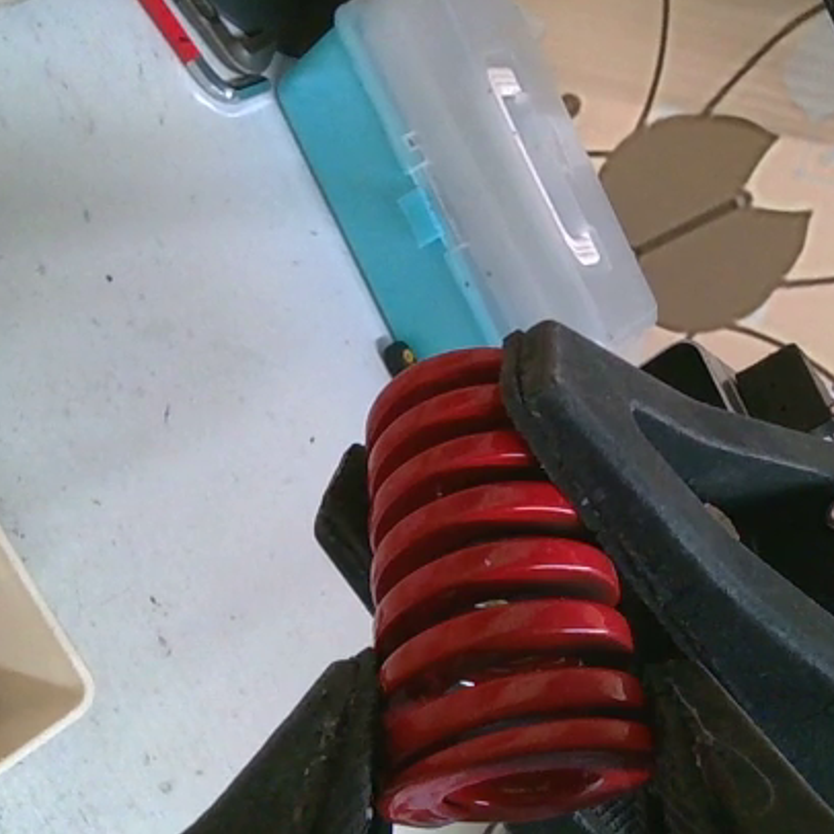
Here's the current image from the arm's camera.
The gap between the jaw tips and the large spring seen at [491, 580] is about 2 centimetres.
